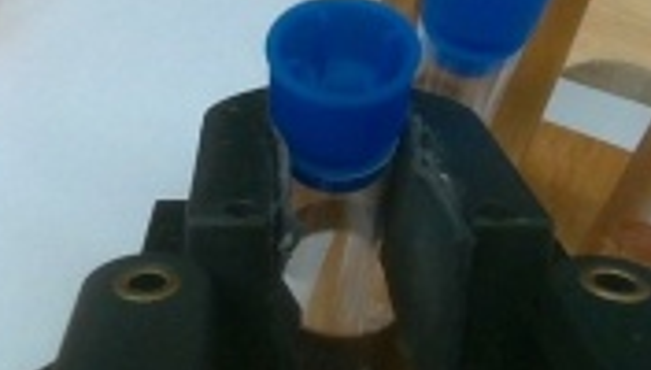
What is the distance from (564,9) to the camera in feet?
0.49

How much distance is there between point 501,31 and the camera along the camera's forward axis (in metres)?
0.09

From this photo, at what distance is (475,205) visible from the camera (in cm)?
7.5

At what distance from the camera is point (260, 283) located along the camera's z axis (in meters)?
0.07

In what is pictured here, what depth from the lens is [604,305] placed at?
6.9cm

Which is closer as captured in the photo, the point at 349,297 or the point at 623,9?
the point at 349,297

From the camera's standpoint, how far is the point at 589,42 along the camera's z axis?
0.976ft

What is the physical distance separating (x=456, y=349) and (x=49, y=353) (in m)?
0.15

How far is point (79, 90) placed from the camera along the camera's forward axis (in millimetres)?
249

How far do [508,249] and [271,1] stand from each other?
0.22 metres

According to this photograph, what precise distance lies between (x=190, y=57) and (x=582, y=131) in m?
0.12

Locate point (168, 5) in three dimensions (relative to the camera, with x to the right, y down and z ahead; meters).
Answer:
(-0.055, -0.063, 0.274)

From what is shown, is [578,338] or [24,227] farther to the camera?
[24,227]

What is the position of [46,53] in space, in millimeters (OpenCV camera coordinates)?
(-93, -44, 259)

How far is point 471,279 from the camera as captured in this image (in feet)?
0.24

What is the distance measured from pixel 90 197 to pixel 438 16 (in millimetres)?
160

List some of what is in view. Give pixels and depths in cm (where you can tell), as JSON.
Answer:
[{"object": "blue-capped tube", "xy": [342, 94], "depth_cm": 7.0}, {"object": "wooden rack", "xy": [552, 135]}]

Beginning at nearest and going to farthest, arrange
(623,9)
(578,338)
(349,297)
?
1. (578,338)
2. (349,297)
3. (623,9)
